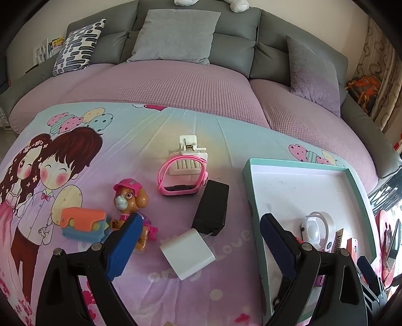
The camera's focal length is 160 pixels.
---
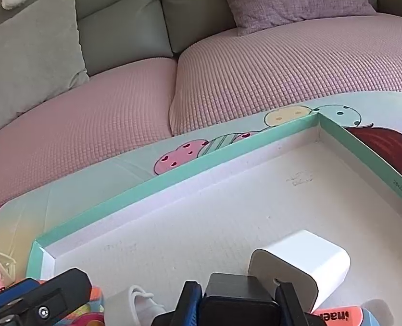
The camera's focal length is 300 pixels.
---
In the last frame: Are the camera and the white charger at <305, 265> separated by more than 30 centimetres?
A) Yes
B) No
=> B) No
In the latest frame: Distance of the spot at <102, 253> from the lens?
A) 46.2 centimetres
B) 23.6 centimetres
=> B) 23.6 centimetres
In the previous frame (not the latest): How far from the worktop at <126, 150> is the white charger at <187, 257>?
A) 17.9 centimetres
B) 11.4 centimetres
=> A) 17.9 centimetres
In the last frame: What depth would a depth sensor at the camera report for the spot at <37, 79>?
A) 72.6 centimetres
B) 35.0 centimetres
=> A) 72.6 centimetres
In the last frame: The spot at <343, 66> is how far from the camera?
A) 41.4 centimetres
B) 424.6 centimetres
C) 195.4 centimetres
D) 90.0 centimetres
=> A) 41.4 centimetres
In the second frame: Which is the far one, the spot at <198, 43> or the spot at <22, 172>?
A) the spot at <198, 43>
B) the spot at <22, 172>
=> A) the spot at <198, 43>
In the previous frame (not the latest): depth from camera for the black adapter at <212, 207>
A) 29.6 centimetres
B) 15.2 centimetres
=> B) 15.2 centimetres
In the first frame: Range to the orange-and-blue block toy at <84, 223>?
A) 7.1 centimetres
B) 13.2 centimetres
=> B) 13.2 centimetres
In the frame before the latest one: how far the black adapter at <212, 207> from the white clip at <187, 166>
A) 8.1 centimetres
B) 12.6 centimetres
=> A) 8.1 centimetres
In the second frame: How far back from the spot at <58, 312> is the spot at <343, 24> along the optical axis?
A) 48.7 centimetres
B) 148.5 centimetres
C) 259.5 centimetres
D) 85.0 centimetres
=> A) 48.7 centimetres
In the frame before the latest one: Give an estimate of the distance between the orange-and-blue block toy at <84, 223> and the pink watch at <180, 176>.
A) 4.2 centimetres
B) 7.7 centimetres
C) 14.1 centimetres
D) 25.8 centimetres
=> C) 14.1 centimetres
